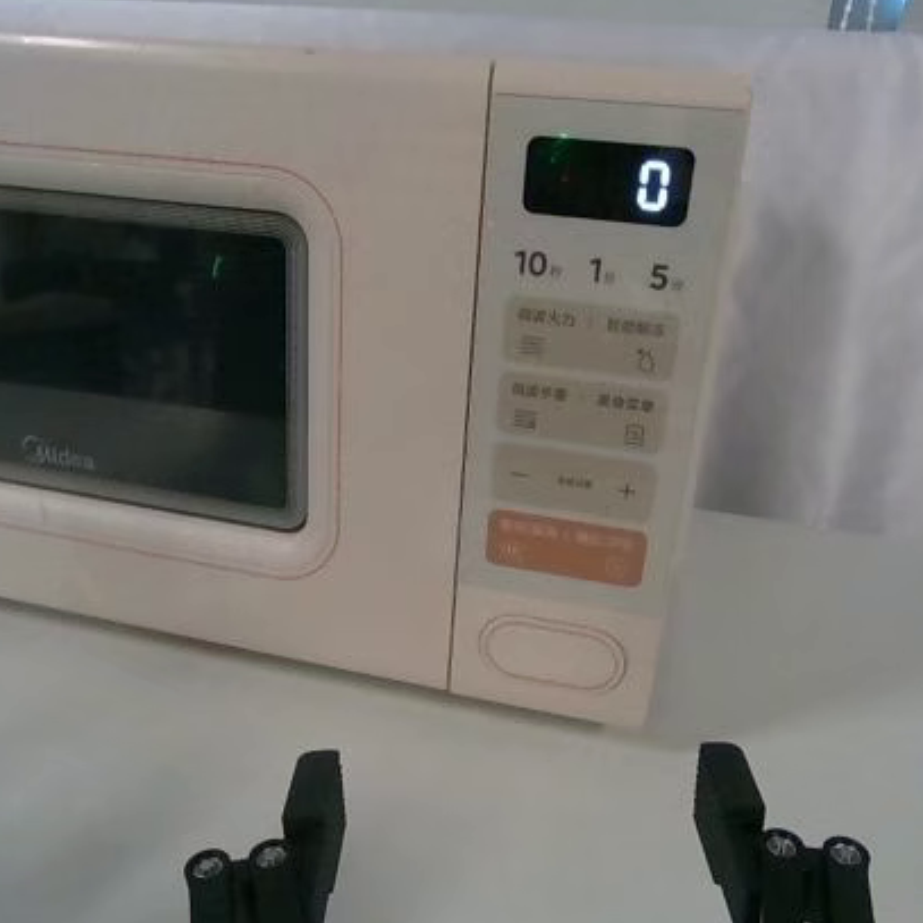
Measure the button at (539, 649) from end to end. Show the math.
Real size ≈ 5.7 cm
Opposite edges: (480, 639), (623, 665)
Apparent size = sqrt((623 - 480)^2 + (665 - 639)^2) = 145 px
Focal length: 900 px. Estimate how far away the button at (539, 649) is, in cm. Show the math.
Distance = focal length * real size / apparent size = 900 * 5.7 / 145 = 35.4 cm
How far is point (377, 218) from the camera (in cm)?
30.5
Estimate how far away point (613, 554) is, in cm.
32.8
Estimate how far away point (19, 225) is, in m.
0.339
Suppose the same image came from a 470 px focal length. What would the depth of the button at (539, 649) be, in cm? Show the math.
Distance = focal length * real size / apparent size = 470 * 5.7 / 145 = 18.5 cm
